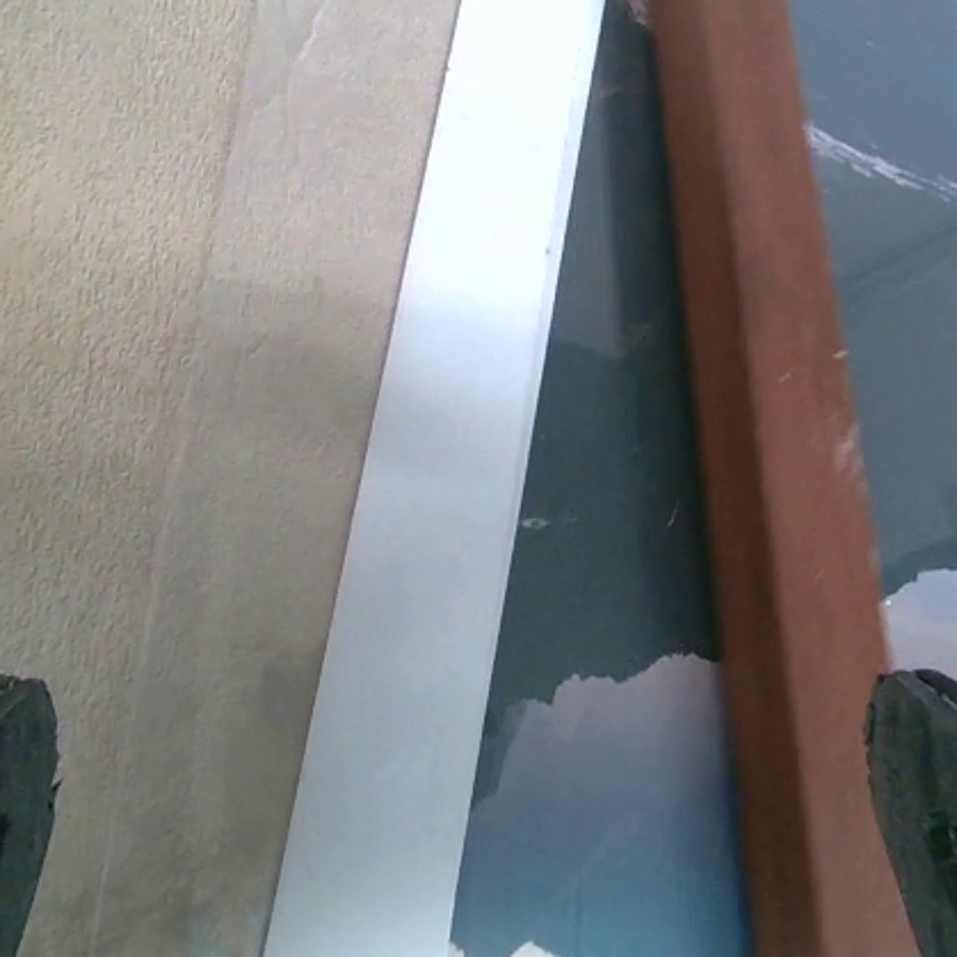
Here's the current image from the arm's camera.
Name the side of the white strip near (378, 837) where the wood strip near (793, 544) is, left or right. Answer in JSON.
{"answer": "right"}
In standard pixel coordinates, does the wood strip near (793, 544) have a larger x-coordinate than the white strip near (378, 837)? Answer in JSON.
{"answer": "yes"}
